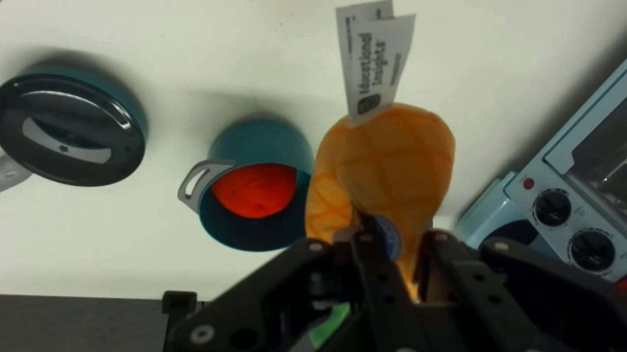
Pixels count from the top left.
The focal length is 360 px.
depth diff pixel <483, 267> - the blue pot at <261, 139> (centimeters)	-20.9
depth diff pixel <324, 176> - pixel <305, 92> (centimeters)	-17.4
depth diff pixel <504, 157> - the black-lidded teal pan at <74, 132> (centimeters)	15.1
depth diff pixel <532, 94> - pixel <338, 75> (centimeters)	5.2
